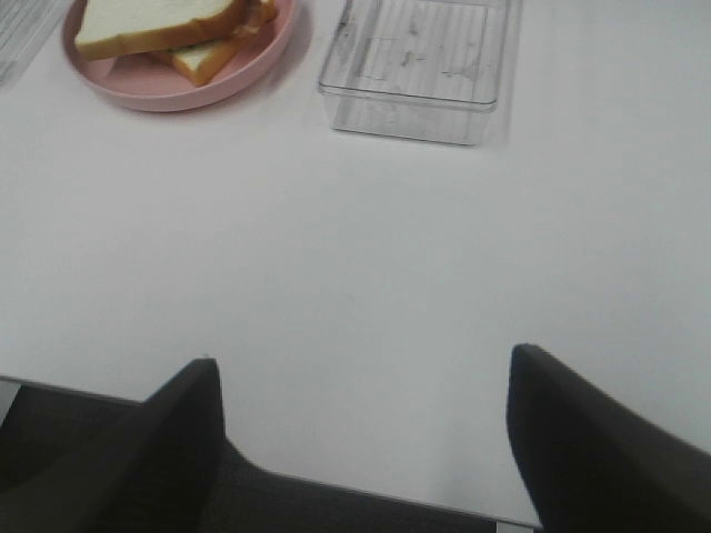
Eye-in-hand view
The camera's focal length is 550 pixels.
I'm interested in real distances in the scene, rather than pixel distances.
The direct distance between the spot at (548, 324) and the spot at (6, 27) works out to 21.7in.
The distance between the lens and the spot at (372, 66) is 19.0in.
The spot at (6, 27) is at a depth of 20.9in.
The camera sees the spot at (617, 248) at a depth of 15.0in.
The distance from the camera to the spot at (49, 335) is 14.4in.
